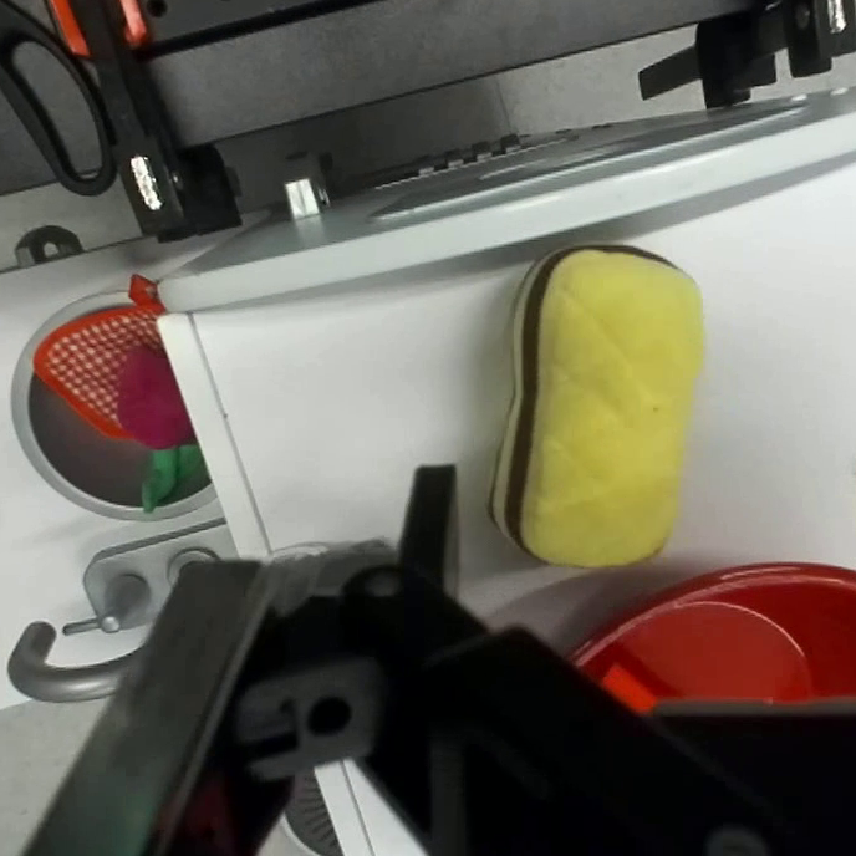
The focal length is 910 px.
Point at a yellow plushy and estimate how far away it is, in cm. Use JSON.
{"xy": [609, 304], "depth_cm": 23.1}
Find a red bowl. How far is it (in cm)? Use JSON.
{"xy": [780, 633], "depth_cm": 30.3}
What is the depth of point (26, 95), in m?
0.353
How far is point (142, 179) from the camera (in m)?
0.325
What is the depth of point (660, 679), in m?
0.304
